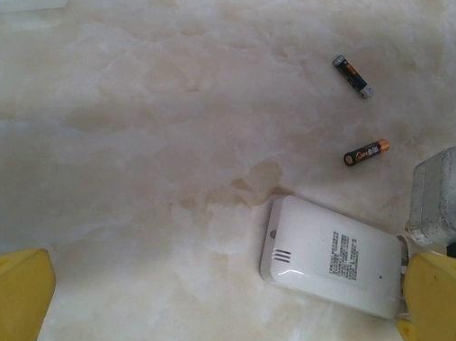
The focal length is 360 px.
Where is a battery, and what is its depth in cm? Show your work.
Location: (341, 63)
Edge pixels: (335, 57), (370, 96)
Size in pixels = √((370 − 335)² + (96 − 57)²) = 52 px
Physical size ≈ 4.4 cm
Depth = focal length × physical size / size in pixels = 360 × 4.4 / 52 = 30.5 cm
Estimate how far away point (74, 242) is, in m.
0.18
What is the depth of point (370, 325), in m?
0.23
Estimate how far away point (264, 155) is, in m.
0.24
